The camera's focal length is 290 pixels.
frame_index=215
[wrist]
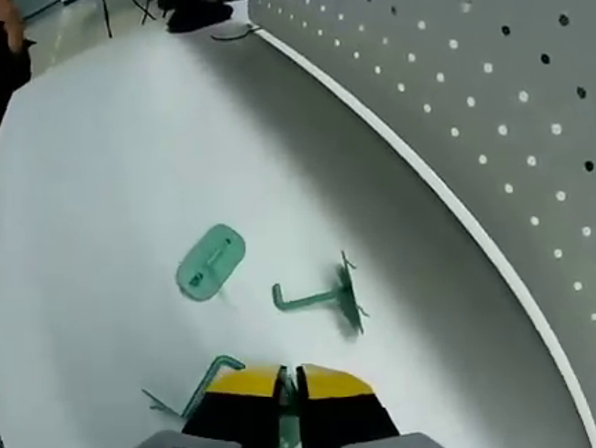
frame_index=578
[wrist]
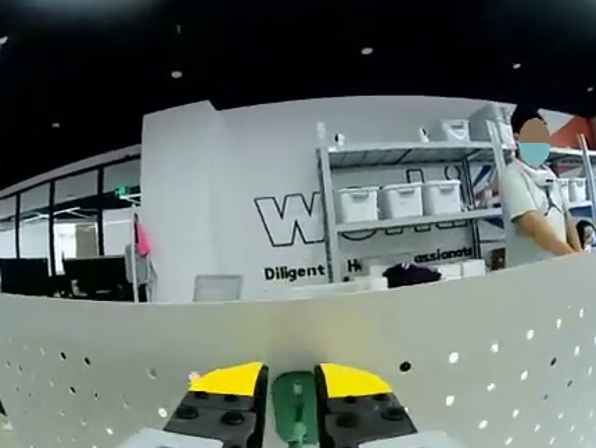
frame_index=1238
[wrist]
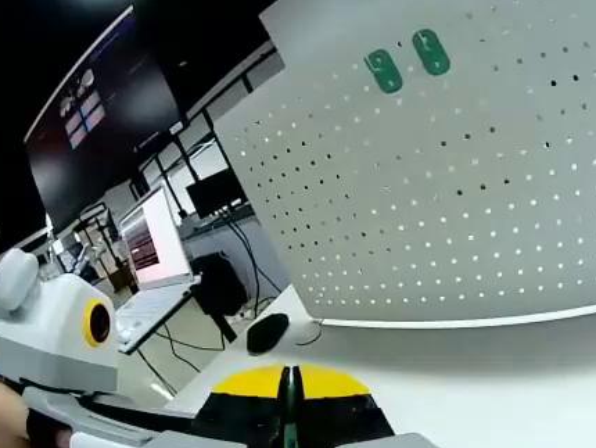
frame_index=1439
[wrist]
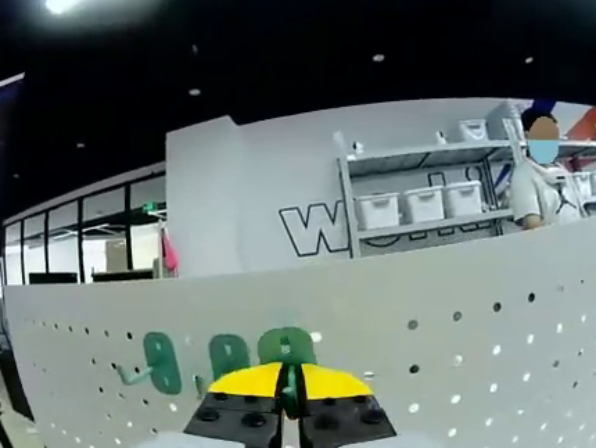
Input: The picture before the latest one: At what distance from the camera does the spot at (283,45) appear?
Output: Roughly 104.2 inches
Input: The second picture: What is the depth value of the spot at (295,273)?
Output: Roughly 102.4 inches
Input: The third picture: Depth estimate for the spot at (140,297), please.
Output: Roughly 29.8 inches
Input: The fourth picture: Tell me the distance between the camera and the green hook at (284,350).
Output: Roughly 4.6 inches
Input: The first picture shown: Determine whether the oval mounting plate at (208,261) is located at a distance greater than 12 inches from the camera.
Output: No
